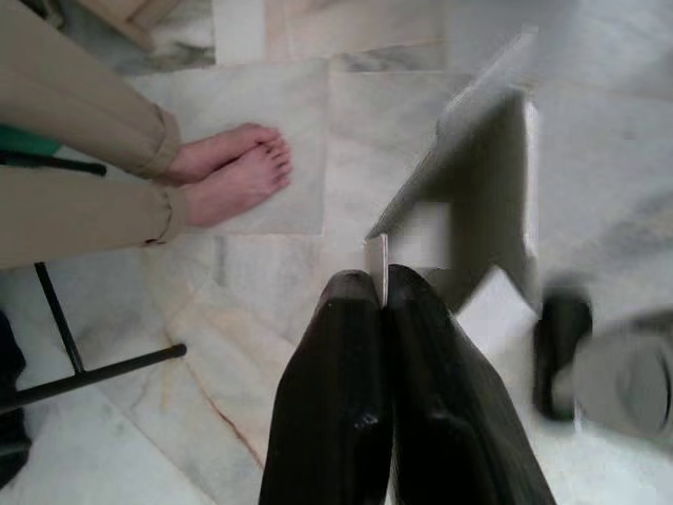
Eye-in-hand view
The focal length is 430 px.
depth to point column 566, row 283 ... 605 mm
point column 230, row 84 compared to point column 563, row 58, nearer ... Point column 563, row 58
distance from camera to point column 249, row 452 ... 743 mm
